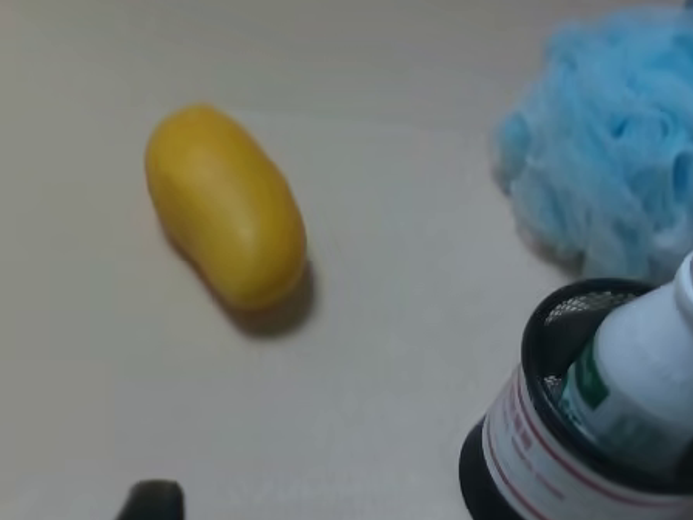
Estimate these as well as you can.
Operator: Would you say the yellow fruit is wider than 3 cm? True or false?
Robot: True
Operator: The yellow fruit, length end to end?
Robot: About 10.5 cm
Operator: Which sits in front relative to the camera, the bottle or the yellow fruit?
Robot: The bottle
Operator: How far do you reckon the cup at (580, 463) is from the yellow fruit at (227, 207)?
Robot: About 18.1 cm
